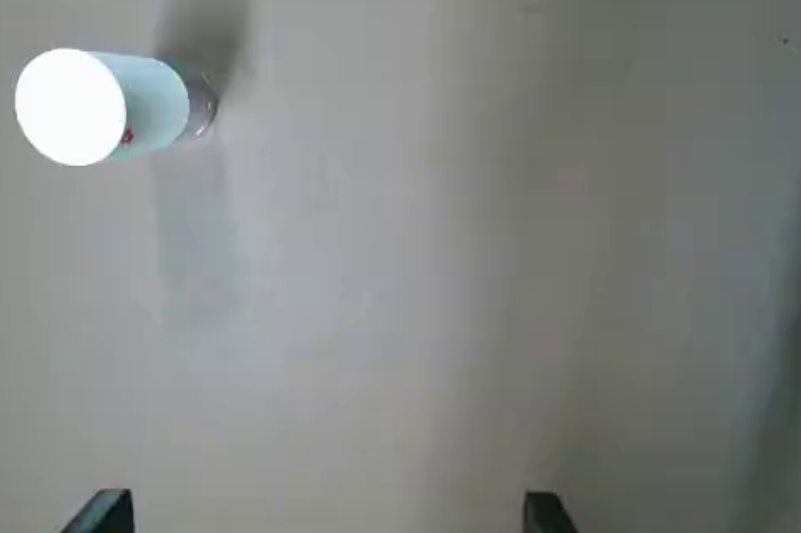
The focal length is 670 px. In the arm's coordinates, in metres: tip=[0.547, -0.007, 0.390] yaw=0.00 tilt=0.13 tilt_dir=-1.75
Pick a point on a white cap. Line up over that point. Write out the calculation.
White cap: at (70, 105)
Spot straight below the gripper: (377, 227)
Offset right in the picture ≈ -0.155 m
Offset up in the picture ≈ 0.094 m
Picture right, in the arm's axes = (cos(yaw), sin(yaw)) = (cos(0.00), sin(0.00)) = (1.000, 0.000)
Picture up, in the arm's axes = (-sin(yaw), cos(yaw)) = (0.000, 1.000)
Move = offset right * picture right + offset up * picture up = -0.155 * (1.000, 0.000) + 0.094 * (0.000, 1.000) = (-0.155, 0.094) m
Goal = tip + move = (0.547, -0.007) + (-0.155, 0.094) = (0.392, 0.087) m
Length of the move = sqrt((-0.155)^2 + 0.094^2) = 0.181 m
Lined up before the move (within 0.02 m)? 0.181 >= 0.02, so no
